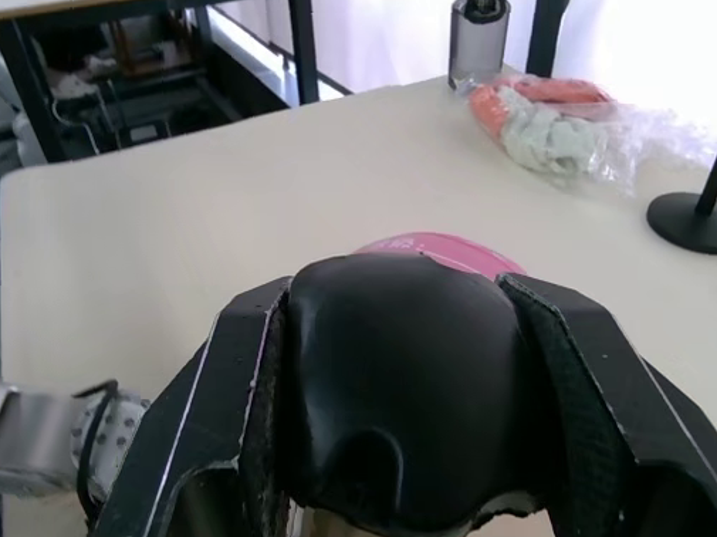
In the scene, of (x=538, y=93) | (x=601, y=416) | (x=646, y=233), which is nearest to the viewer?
(x=601, y=416)

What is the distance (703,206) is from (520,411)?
2.030 feet

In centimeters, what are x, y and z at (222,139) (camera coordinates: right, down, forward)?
(-19.7, -18.6, 79.5)

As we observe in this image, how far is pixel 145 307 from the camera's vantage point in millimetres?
529

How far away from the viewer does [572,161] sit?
64.7 cm

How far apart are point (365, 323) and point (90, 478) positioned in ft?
1.015

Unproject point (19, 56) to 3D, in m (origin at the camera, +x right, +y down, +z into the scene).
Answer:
(-0.783, -0.490, 1.240)

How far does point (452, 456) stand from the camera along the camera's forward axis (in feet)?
0.213

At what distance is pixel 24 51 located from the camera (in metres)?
1.244

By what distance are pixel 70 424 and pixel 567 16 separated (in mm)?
990

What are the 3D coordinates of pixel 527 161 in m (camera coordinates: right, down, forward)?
(0.207, -0.131, 0.678)

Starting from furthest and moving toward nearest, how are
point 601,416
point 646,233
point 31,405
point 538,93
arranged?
1. point 538,93
2. point 646,233
3. point 31,405
4. point 601,416

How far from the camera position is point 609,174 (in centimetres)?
61.3

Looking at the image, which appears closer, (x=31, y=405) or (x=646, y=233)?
(x=31, y=405)

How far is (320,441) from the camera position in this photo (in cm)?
6.7

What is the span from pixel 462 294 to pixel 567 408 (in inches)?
0.79

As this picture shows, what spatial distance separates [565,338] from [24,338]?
548 mm

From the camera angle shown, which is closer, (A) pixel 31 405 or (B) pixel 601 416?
(B) pixel 601 416

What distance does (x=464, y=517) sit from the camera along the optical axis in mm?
63

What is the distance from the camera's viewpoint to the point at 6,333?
50.6 centimetres

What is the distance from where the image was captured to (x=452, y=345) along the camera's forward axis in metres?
0.071
